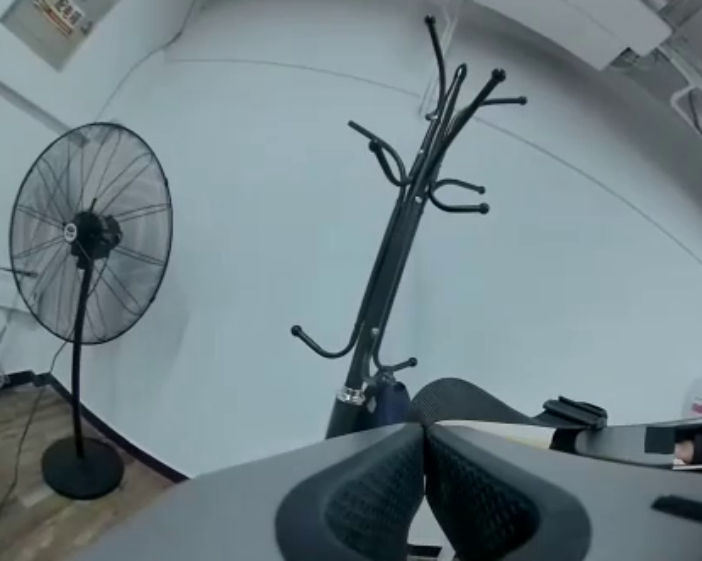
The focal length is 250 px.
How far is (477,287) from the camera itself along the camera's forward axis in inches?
39.82

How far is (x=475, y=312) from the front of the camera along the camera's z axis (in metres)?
1.001

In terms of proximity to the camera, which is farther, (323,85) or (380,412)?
(323,85)

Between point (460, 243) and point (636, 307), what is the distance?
122.4cm

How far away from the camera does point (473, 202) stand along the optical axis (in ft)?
3.445

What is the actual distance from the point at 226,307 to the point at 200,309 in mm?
128

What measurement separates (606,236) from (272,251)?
1.720 m

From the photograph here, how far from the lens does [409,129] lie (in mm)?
1108

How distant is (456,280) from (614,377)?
1.141m

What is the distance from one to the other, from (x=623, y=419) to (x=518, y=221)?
140.9cm

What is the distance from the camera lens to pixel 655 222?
0.935 meters

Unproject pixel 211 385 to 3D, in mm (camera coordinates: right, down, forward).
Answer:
(-632, 441, 1076)

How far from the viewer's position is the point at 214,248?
1.128 meters

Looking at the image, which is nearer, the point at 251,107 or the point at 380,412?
the point at 380,412

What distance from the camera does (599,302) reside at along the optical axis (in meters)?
0.941

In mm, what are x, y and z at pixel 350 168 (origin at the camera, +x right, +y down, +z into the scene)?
(-18, -489, 1109)

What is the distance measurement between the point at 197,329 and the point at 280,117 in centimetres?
102.0

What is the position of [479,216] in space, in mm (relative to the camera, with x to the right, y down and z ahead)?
(558, -303, 1041)

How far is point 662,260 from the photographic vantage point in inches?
35.68

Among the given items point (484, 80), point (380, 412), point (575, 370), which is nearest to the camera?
point (380, 412)

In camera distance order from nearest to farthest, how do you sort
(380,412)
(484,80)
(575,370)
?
(380,412)
(575,370)
(484,80)

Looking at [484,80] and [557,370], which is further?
[484,80]

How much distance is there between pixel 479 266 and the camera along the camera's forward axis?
1019mm
